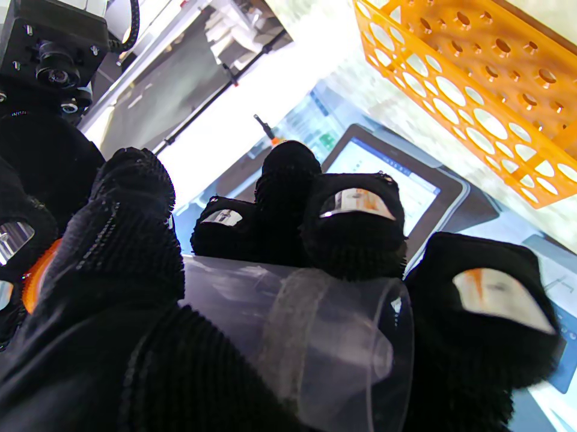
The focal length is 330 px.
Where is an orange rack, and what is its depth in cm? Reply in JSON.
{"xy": [535, 110], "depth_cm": 25.7}
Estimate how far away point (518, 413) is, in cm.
46.2
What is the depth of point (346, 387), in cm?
7.0
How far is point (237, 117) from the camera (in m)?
1.402
